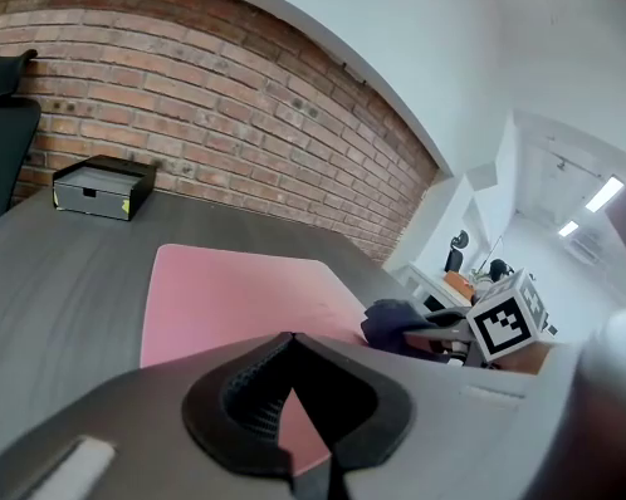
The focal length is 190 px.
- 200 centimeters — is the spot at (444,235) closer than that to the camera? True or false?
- true
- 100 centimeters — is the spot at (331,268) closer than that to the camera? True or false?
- true
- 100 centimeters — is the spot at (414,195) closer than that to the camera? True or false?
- false
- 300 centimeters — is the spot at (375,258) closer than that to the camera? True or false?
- true
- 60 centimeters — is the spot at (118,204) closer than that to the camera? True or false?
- true
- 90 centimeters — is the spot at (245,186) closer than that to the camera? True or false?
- true
